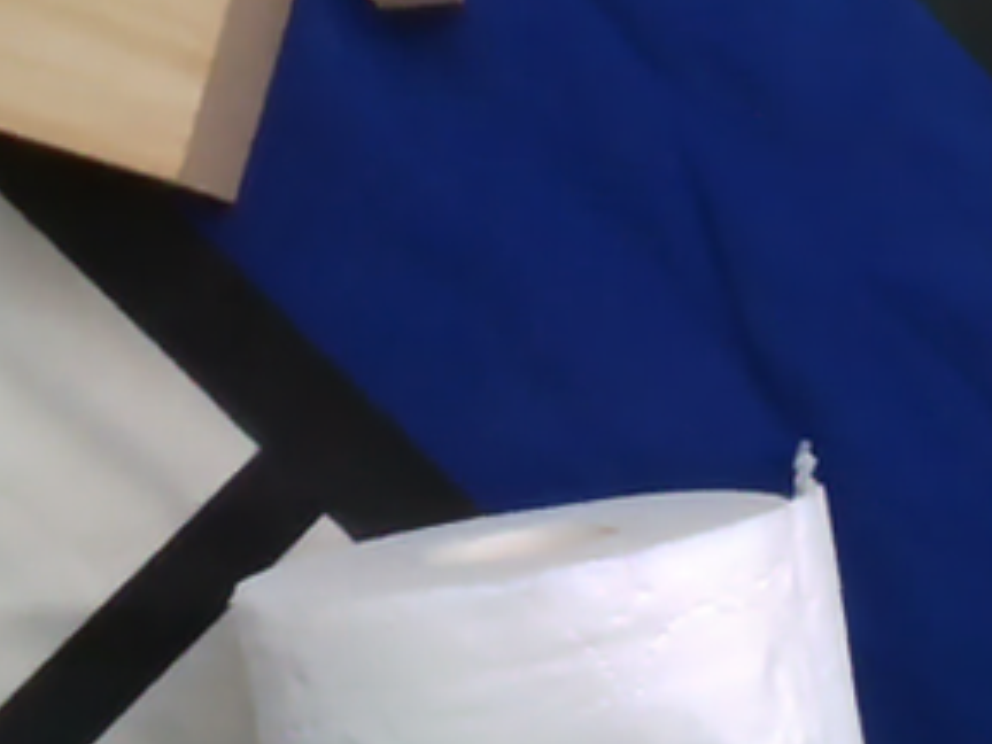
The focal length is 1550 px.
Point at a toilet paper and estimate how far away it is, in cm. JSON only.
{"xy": [535, 669], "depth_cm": 25.7}
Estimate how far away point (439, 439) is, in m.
0.364
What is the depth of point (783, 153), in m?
0.366
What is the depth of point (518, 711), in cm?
25.8
